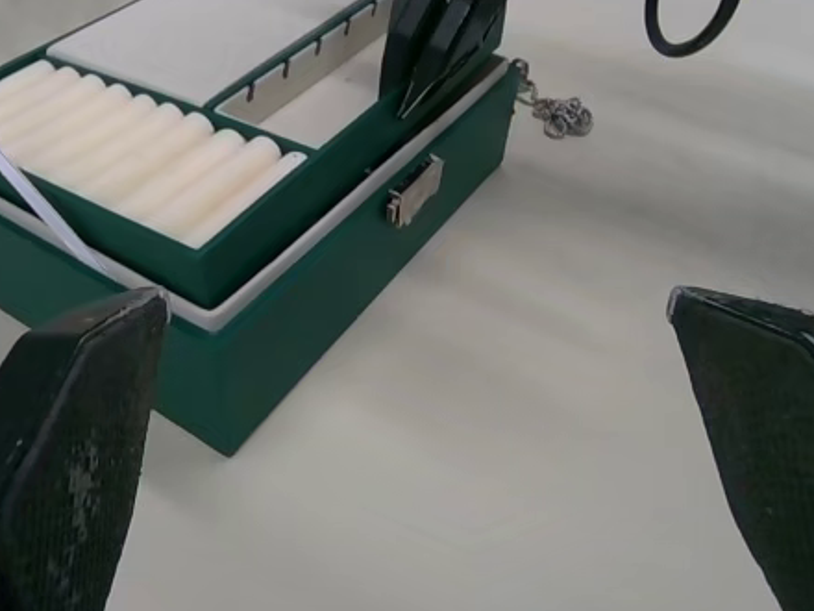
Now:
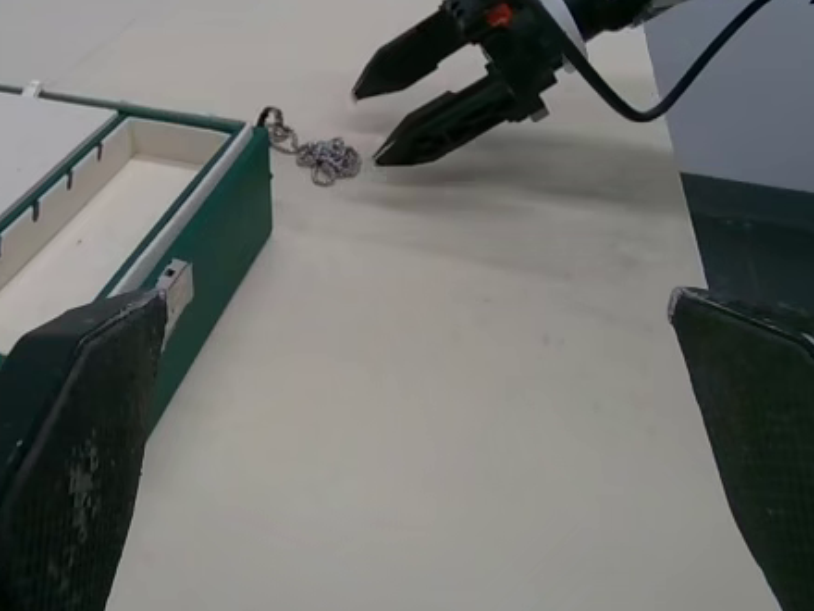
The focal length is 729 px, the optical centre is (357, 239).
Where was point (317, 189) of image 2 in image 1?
[546, 139]
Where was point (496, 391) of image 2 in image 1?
[670, 344]
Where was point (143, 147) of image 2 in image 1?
hidden
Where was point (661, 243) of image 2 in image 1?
out of view
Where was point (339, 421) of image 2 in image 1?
[524, 329]
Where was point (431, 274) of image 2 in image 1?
[635, 235]
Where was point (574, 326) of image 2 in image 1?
hidden
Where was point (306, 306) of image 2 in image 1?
[516, 233]
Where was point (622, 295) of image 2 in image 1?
out of view
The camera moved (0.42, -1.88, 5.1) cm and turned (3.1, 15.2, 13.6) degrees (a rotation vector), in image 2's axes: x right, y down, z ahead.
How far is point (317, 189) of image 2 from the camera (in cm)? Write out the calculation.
Match in image 1: (546, 139)
Lens distortion: small
Without the rotation = (546, 139) rotated by (-3.1, -15.2, -13.6) degrees = (327, 163)
Parallax in y = 163 - 189 = -26 px
Pixels from centre = 163 - 239 = -76 px
Depth = (focal length · move down - pixels from centre · move ahead) / parallax = (729 · (-1.88) - (-76) · 5.1) / (-26) = (-1370.52 - (-387.6)) / (-26) = -982.92 / (-26) = 37.8 cm
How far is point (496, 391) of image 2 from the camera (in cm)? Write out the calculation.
Match in image 1: (670, 344)
Lens distortion: small
Without the rotation = (670, 344) rotated by (-3.1, -15.2, -13.6) degrees = (482, 325)
Parallax in y = 325 - 391 = -66 px
Pixels from centre = 325 - 239 = 86 px
Depth = (focal length · move down - pixels from centre · move ahead) / parallax = (729 · (-1.88) - 86 · 5.1) / (-66) = (-1370.52 - 438.6) / (-66) = -1809.12 / (-66) = 27.4 cm
